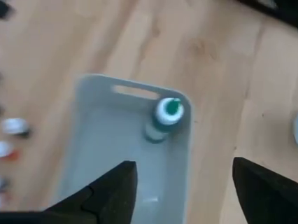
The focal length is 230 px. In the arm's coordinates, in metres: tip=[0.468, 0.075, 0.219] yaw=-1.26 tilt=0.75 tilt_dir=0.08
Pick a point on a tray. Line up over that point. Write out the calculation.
Tray: at (89, 168)
Where the gripper would land: (139, 196)
Error right in the image ~ -0.069 m
Error up in the image ~ 0.035 m
Image right, in the arm's axes = (cos(yaw), sin(yaw)) = (cos(-1.26), sin(-1.26)) = (0.306, -0.952)
Image up, in the arm's axes = (-sin(yaw), cos(yaw)) = (0.952, 0.306)
Move = error right * image right + error up * image up = -0.069 * (0.306, -0.952) + 0.035 * (0.952, 0.306) = (0.012, 0.076) m
Target = tip + move = (0.468, 0.075) + (0.012, 0.076) = (0.480, 0.151) m
Length of the move = sqrt(0.012**2 + 0.076**2) = 0.077 m
Lined up already (within 0.02 m)? 0.077 >= 0.02, so no
